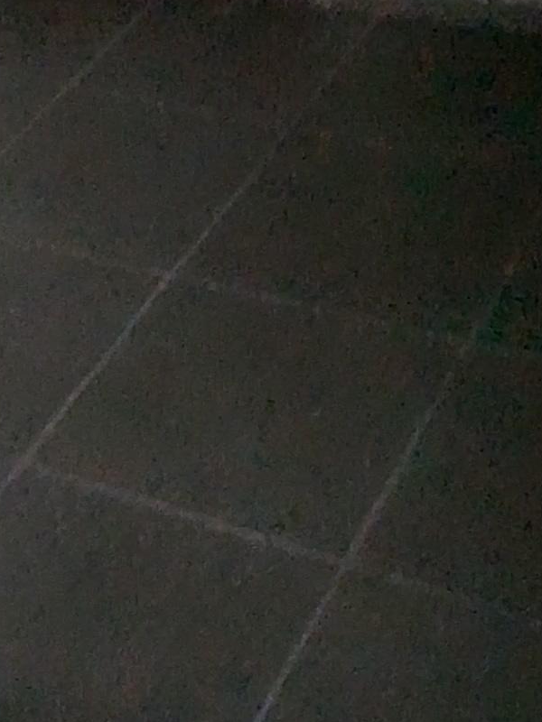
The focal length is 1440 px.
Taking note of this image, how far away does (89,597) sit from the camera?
2.69 metres

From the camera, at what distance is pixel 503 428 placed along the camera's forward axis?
9.71ft

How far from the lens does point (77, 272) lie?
3438 millimetres

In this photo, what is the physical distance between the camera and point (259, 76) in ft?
13.3

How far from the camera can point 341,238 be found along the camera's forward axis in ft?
11.4

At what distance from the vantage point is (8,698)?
2.51 metres

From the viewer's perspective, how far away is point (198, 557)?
2.75 metres

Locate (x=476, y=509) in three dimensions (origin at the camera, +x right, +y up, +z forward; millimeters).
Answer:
(392, -285, 2799)

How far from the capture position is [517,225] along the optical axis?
348 centimetres

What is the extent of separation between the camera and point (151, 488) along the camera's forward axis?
2881mm
